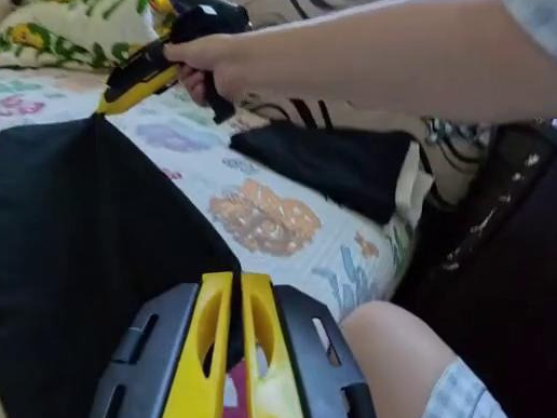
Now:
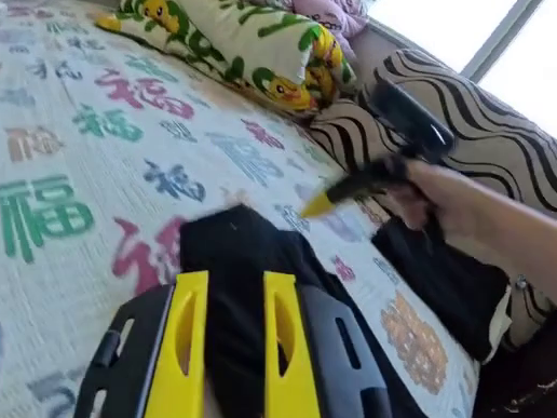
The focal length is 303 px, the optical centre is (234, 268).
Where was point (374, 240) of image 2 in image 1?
[231, 145]
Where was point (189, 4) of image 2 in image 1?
[45, 18]
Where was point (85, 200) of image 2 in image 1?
out of view
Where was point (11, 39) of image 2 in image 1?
out of view
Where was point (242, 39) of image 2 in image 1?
[92, 27]
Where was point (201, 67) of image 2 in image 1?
[71, 65]
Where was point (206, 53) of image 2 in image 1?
[72, 52]
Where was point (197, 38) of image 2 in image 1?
[60, 43]
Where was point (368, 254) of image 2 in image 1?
[217, 157]
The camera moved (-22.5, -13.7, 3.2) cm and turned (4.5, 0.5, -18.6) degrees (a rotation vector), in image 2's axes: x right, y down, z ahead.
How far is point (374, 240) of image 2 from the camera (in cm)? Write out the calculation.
Match in image 1: (231, 145)
Lens distortion: too large to triangulate
Estimated depth ~ 58.1 cm
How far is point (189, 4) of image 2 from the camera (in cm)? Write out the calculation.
Match in image 1: (45, 18)
Lens distortion: too large to triangulate
Estimated depth ~ 75.3 cm
